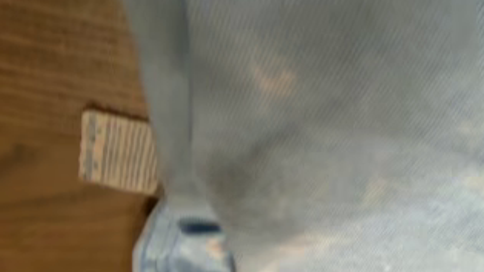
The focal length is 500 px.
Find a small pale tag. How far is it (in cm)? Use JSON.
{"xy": [117, 160], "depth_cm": 13.6}
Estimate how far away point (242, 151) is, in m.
0.128
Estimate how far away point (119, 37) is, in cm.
10.7
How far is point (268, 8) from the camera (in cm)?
10.3
